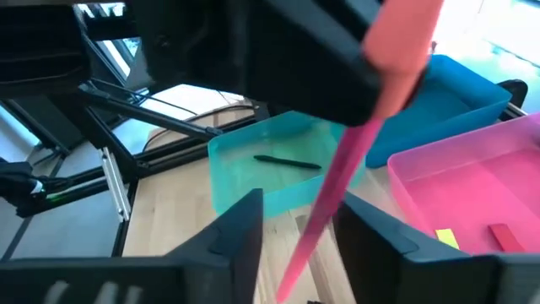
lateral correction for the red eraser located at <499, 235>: Right
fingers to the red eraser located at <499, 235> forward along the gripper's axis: 198mm
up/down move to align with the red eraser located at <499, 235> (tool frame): Down 169mm
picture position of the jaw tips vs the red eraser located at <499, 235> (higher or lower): Higher
